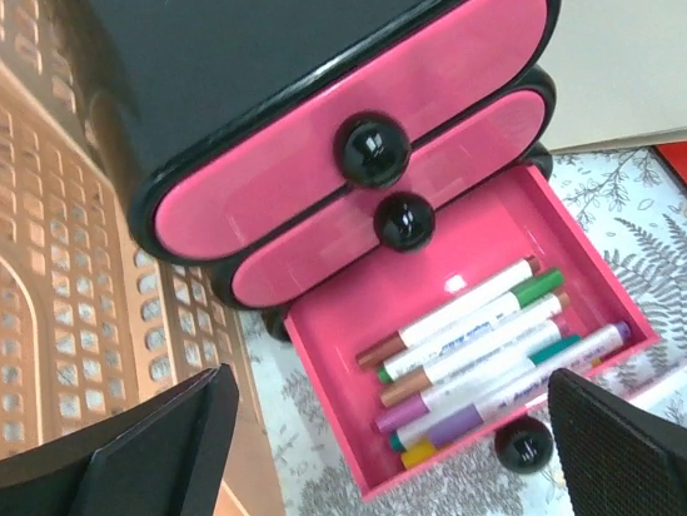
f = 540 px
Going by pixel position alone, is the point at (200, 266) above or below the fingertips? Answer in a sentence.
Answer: The point at (200, 266) appears above the fingertips in the photo.
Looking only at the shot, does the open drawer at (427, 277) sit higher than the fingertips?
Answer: Yes.
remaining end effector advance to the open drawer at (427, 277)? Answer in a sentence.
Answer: Ignoring sideways offset, the open drawer at (427, 277) is ahead of the fingertips along the approach axis by 150 millimetres.
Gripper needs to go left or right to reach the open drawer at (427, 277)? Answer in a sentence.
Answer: With the gripper as reference, the open drawer at (427, 277) sits to the right.
